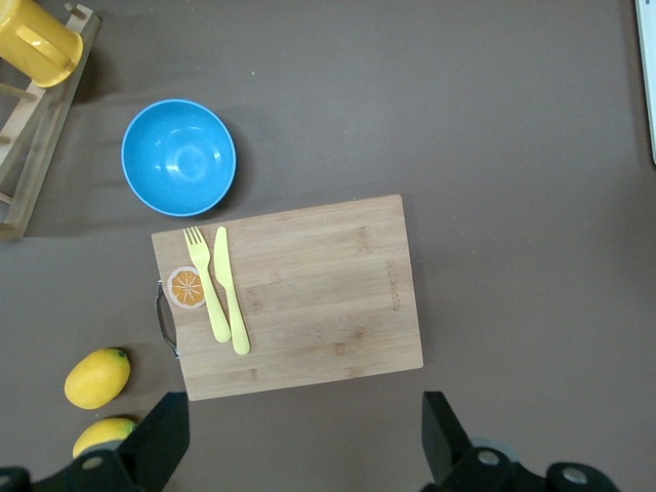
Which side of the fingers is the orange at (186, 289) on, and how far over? 18.1 cm left.
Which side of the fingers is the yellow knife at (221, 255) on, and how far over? 13.2 cm left.
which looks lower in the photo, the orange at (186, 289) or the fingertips The fingertips.
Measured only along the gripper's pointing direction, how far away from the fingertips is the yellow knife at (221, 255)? Roughly 35.5 cm.
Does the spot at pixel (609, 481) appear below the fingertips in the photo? Yes.
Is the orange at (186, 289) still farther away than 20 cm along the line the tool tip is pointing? Yes.
